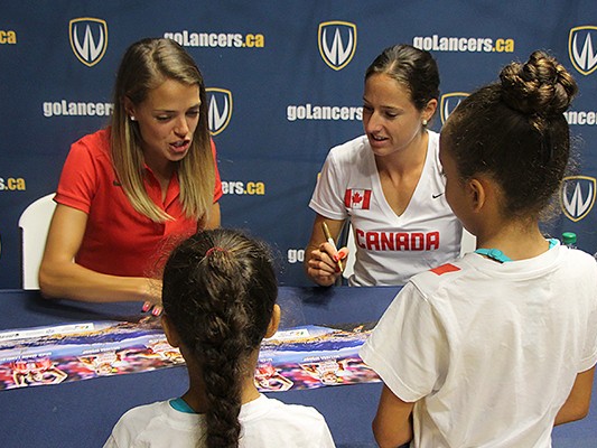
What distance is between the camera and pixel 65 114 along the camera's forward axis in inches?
108

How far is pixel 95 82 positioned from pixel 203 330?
196 cm

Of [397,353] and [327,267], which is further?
[327,267]

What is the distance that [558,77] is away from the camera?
1089mm

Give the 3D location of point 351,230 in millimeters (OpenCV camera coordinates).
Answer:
(156, 18, 2232)

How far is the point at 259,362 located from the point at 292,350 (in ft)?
0.31

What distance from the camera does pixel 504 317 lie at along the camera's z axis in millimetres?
1084

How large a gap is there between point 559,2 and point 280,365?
6.29ft

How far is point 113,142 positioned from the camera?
1.92 m

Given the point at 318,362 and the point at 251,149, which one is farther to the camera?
the point at 251,149

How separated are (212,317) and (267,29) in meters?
1.91

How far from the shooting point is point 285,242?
2950mm

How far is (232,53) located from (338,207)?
0.90 m

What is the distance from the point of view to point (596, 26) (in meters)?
2.76

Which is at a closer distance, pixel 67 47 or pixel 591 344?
pixel 591 344

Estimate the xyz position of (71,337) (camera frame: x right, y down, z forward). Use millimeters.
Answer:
(-483, 242, 1606)

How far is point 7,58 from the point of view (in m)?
2.70

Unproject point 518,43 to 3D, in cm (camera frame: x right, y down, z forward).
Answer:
(81, -67, 276)

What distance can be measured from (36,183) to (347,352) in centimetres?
170

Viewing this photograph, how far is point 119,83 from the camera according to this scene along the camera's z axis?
1.89 meters

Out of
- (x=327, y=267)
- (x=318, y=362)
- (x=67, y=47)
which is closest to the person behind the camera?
(x=318, y=362)

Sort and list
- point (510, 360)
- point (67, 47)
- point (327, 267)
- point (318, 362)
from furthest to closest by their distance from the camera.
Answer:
point (67, 47)
point (327, 267)
point (318, 362)
point (510, 360)

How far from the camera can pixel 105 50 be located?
8.88ft
